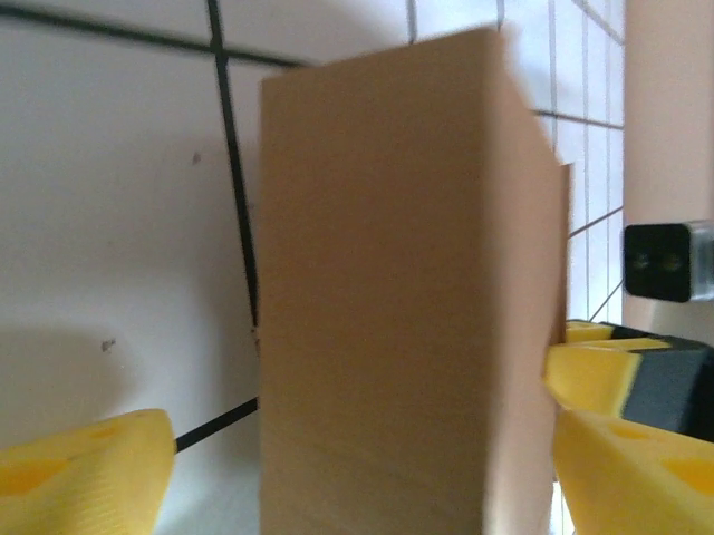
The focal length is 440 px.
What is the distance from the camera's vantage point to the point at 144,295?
106 millimetres

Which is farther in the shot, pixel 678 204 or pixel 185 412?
pixel 678 204

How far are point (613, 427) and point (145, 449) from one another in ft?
0.286

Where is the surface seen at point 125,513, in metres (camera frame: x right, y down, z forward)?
(-0.040, 0.042, 0.075)

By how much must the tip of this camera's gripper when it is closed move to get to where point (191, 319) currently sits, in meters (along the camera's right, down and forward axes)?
(-0.044, -0.021, 0.022)

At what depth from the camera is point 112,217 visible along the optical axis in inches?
3.92

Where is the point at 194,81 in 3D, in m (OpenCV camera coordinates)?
(-0.041, -0.049, 0.113)

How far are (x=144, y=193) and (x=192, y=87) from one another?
0.102 ft

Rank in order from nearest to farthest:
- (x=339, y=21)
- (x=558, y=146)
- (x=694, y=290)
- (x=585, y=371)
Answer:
(x=339, y=21) < (x=585, y=371) < (x=694, y=290) < (x=558, y=146)

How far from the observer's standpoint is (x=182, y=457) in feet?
0.378

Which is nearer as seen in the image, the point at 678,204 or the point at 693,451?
the point at 693,451

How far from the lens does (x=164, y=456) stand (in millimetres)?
90

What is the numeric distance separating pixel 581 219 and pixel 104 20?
42.0 centimetres

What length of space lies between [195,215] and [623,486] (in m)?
0.108

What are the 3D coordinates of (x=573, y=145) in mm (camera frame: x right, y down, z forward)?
(193, -110, 386)

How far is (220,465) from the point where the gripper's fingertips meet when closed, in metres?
0.054

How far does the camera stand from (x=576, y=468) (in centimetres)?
8.4

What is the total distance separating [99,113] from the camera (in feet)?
0.317

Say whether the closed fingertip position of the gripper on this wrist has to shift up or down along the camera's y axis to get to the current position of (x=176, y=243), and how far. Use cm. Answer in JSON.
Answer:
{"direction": "up", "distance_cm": 4.1}

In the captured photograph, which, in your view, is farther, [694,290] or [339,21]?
[694,290]

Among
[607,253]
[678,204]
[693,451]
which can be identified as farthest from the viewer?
[678,204]

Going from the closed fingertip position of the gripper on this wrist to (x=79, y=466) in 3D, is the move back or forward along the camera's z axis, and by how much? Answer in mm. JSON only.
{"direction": "back", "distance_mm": 26}

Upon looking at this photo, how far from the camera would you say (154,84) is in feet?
0.346

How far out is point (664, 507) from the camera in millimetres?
61

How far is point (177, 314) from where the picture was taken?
11.3 cm

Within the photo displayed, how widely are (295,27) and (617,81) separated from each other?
524mm

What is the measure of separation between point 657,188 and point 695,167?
1.79 inches
